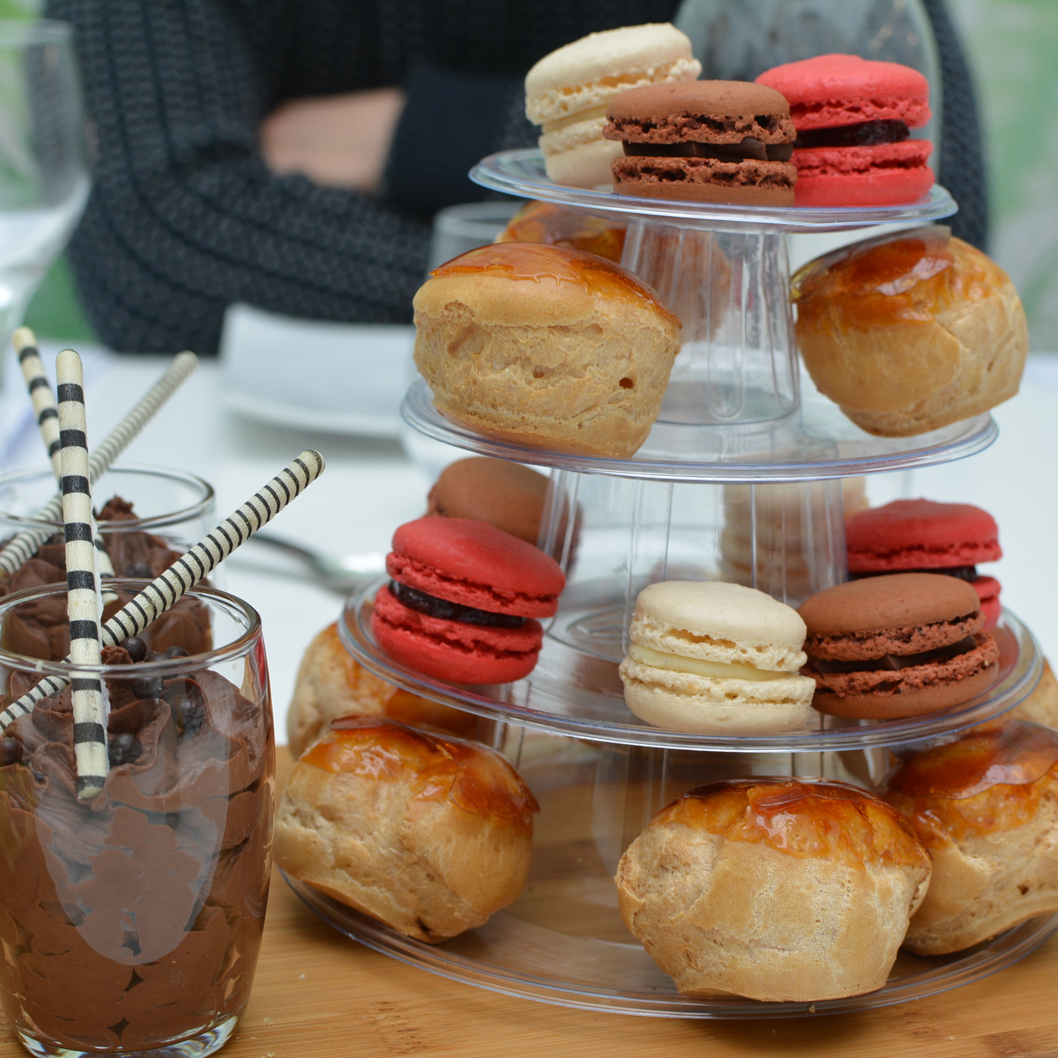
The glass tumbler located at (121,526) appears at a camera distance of 0.532 meters.
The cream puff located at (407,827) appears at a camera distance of 0.493 meters.
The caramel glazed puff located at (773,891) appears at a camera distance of 0.467 meters.
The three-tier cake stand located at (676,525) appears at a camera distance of 0.543 meters.
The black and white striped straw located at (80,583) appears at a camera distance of 0.443 meters.
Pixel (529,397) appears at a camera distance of 0.481 meters.
